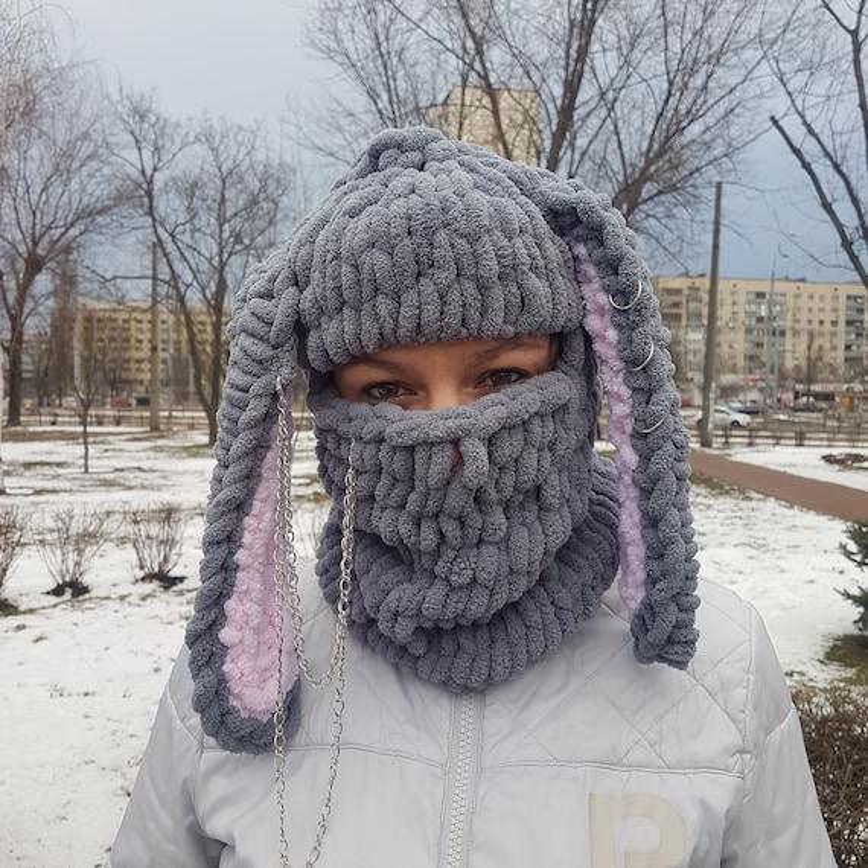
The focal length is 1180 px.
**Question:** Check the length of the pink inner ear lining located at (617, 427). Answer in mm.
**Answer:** 221 mm.

